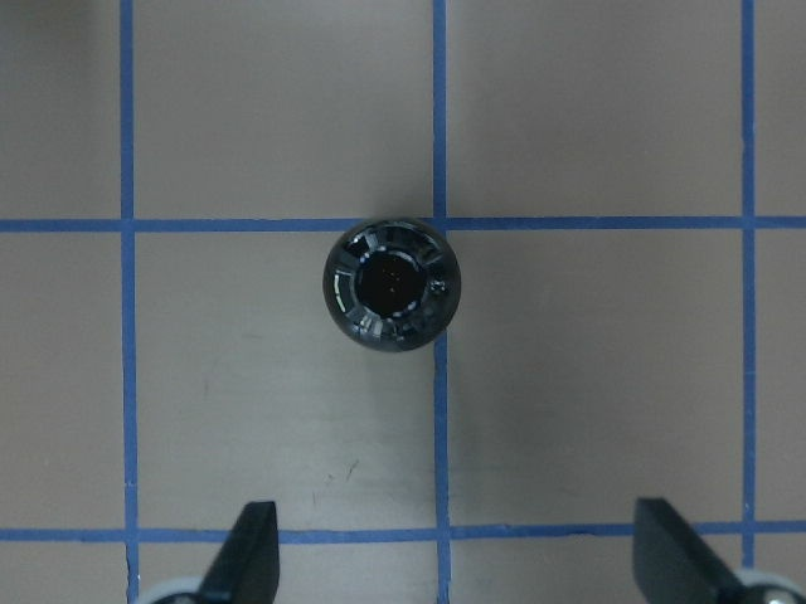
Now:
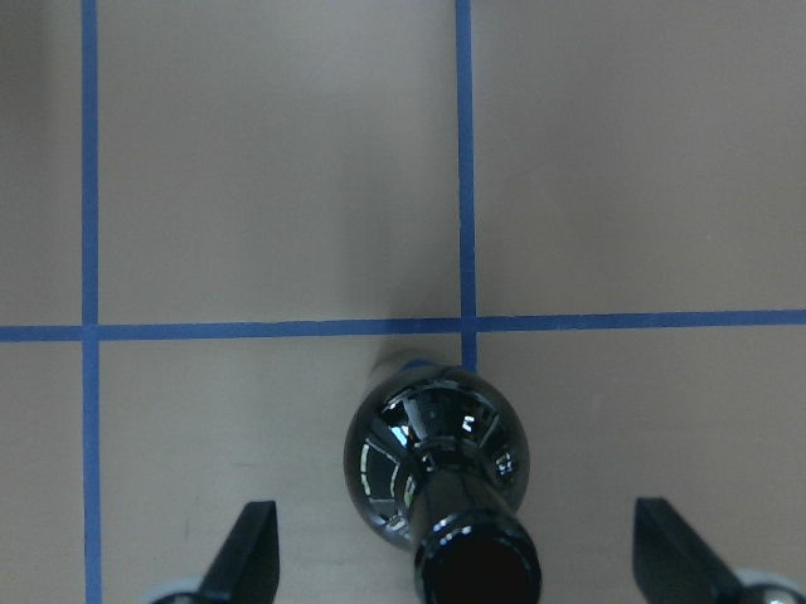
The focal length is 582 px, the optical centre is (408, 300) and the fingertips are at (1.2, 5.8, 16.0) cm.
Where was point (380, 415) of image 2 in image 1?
[347, 249]
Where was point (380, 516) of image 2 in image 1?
[355, 324]
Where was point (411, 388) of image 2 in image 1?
[372, 226]
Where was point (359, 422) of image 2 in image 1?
[330, 260]
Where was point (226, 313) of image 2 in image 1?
[238, 211]
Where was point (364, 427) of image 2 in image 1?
[334, 261]
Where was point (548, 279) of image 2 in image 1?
[508, 187]
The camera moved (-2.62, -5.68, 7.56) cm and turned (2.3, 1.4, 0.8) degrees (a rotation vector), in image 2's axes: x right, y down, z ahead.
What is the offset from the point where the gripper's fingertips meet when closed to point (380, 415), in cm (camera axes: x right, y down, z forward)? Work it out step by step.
Match in image 1: (347, 249)
Lens distortion: small
Corrected for the turn = (347, 249) rotated by (-2.3, -1.4, -0.8) degrees = (332, 273)
Shift in y = 273 - 415 = -142 px
Pixels from centre = 273 - 300 = -27 px
Depth = (focal length * move down - pixels from centre * move ahead) / shift = (582 * (-5.68) - (-27) * 7.56) / (-142) = (-3305.76 - (-204.12)) / (-142) = -3101.64 / (-142) = 21.8 cm
Right of the camera = (x - centre x) * depth / focal length = (380 - 408) * 21.8 / 582 = -1.0 cm
Down from the camera = (y - centre y) * depth / focal length = (415 - 300) * 21.8 / 582 = 4.3 cm
From the fingertips = (right, down, depth) - fingertips = (-1.0, 4.3, 21.8) - (1.2, 5.8, 16.0) = (-2.2, -1.5, 5.8) cm
Would closing now pinch that exact spot? no
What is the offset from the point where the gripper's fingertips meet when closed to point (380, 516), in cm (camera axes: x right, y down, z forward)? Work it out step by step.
Match in image 1: (355, 324)
Lens distortion: small
Corrected for the turn = (355, 324) rotated by (-2.3, -1.4, -0.8) degrees = (341, 348)
Shift in y = 348 - 516 = -168 px
Pixels from centre = 348 - 300 = 48 px
Depth = (focal length * move down - pixels from centre * move ahead) / shift = (582 * (-5.68) - 48 * 7.56) / (-168) = (-3305.76 - 362.88) / (-168) = -3668.64 / (-168) = 21.8 cm
Right of the camera = (x - centre x) * depth / focal length = (380 - 408) * 21.8 / 582 = -1.0 cm
Down from the camera = (y - centre y) * depth / focal length = (516 - 300) * 21.8 / 582 = 8.1 cm
From the fingertips = (right, down, depth) - fingertips = (-1.0, 8.1, 21.8) - (1.2, 5.8, 16.0) = (-2.2, 2.3, 5.8) cm
Would closing now pinch that exact spot? no
